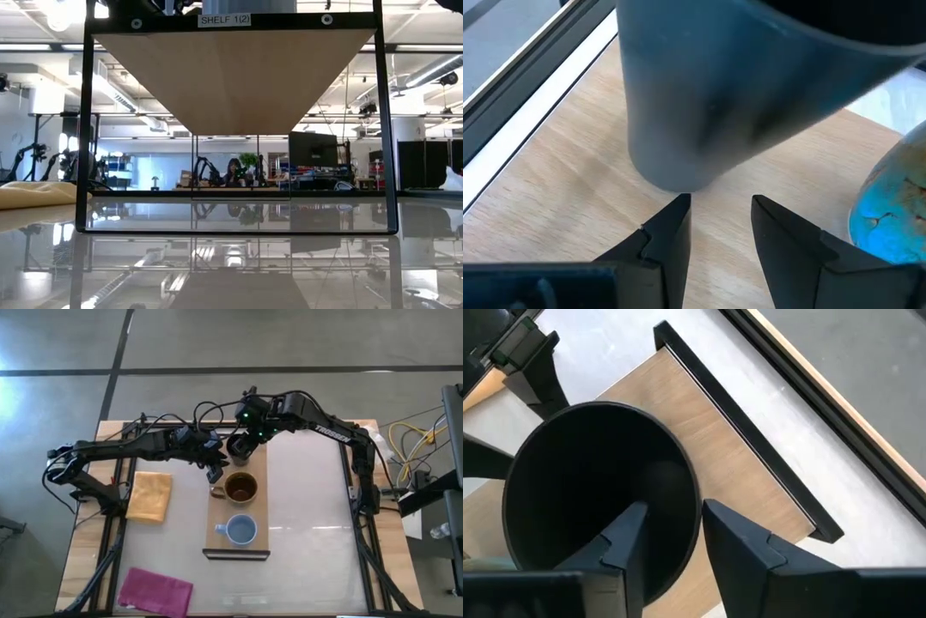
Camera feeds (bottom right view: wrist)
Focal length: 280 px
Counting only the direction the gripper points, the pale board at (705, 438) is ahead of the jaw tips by 12.8 cm.
